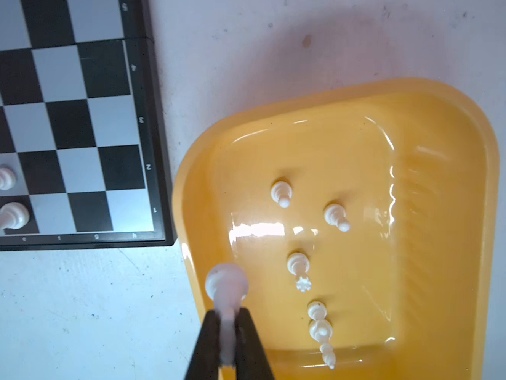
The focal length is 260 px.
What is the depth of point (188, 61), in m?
0.181
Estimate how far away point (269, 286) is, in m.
0.222
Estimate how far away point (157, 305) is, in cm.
24.1
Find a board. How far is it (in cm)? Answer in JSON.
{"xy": [16, 80], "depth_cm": 17.8}
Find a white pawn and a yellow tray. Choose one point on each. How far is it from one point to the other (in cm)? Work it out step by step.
White pawn: pixel (3, 179), depth ≈ 19.1 cm
Yellow tray: pixel (389, 148), depth ≈ 18.2 cm
Offset across the image ≈ 28.3 cm
Depth offset = 19.1 - 18.2 = 0.9 cm
Straight-line distance = √(offset across the image² + depth offset²) = √(28.3² + 0.9²) = 28.3 cm
